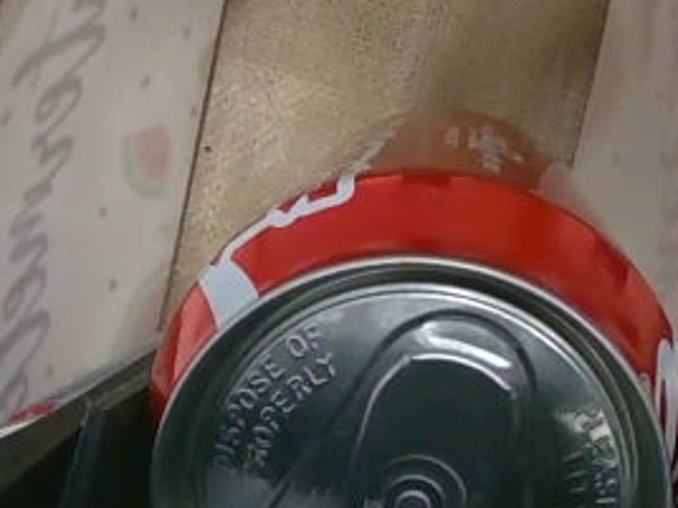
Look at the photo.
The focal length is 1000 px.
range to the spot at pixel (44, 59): 224 millimetres.
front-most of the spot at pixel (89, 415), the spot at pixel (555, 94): The spot at pixel (89, 415).
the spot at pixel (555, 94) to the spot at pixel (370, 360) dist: 212 millimetres.
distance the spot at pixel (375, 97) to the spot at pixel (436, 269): 210 millimetres.
